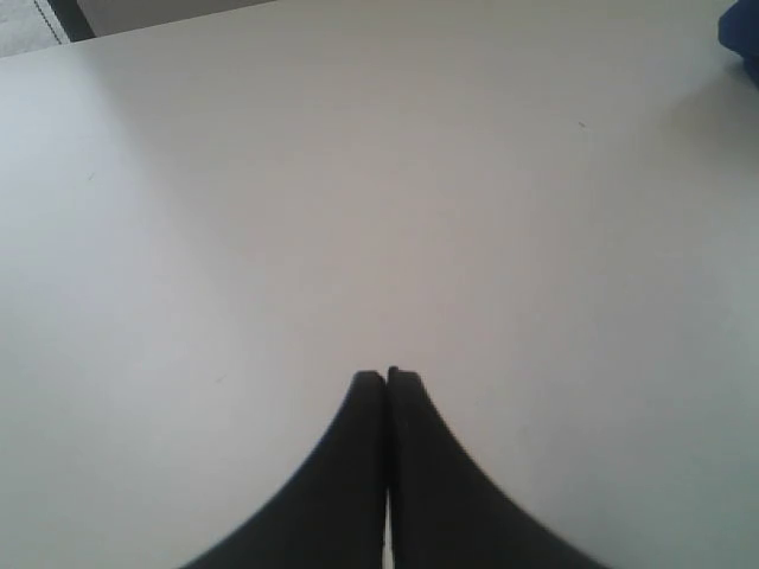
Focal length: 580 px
* **depth to the blue towel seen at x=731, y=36 (cm):** 39.3
* **required vertical end effector shift to the blue towel, wrist frame (cm; count down as positive):** -7.3
* **the blue towel left/right from fingers (cm; count right as positive):** 23.4
